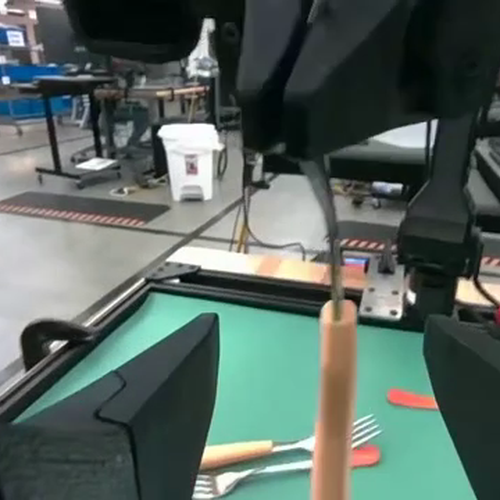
<question>A robot computes the horizontal offset from the tan handle seen at (x=336, y=403) to the tan-handled fork seen at (x=221, y=456) in image pixels, with x increasing rightward. Is that offset negative or positive?</question>
<answer>negative</answer>
<question>Leave the rightmost of the two items and take the other. Which one gets taken, the tan handle seen at (x=336, y=403) or the tan-handled fork seen at (x=221, y=456)?</question>
<answer>the tan-handled fork</answer>
